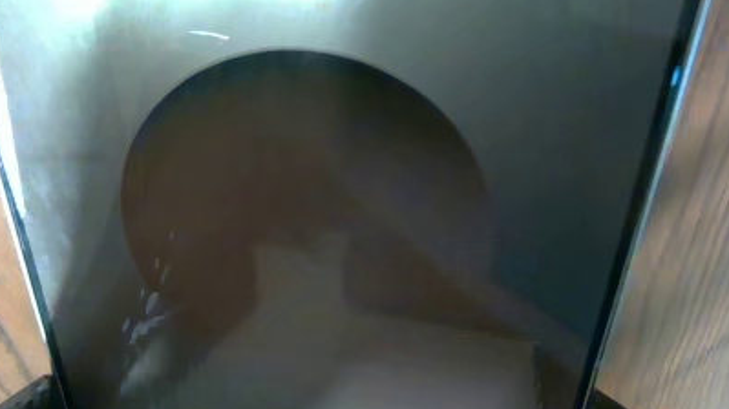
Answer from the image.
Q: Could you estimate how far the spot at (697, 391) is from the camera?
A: 43.6 cm
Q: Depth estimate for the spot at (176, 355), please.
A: 8.6 cm
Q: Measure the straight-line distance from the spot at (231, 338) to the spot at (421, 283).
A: 2.9 cm
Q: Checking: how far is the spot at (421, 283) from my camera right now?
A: 8.7 cm
